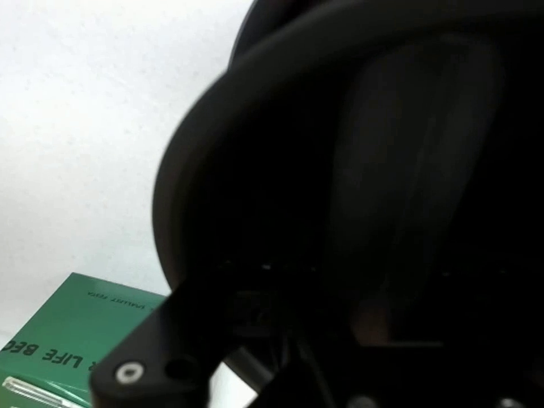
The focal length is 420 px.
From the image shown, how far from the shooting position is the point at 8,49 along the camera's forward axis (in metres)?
0.31

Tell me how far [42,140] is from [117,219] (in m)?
0.09

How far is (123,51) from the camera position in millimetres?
300

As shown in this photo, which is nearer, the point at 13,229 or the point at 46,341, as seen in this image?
the point at 46,341

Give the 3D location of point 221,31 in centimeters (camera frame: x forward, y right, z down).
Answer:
(28.6, -3.5, -11.9)

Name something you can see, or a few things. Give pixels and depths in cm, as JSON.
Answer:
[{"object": "green box", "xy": [73, 334], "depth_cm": 33.4}]

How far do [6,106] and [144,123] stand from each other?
0.12m

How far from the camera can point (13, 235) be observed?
389 millimetres

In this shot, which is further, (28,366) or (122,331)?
(122,331)

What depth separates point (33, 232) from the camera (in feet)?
1.26

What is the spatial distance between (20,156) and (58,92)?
7.4 cm

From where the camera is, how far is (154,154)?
0.33m

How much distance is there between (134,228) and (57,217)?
7.3 centimetres

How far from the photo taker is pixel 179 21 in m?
0.29

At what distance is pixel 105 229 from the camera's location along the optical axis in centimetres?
37.3

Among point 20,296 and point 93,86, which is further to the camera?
point 20,296

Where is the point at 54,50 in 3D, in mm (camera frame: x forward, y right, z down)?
(306, -162, -114)

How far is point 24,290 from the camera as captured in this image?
0.42 metres
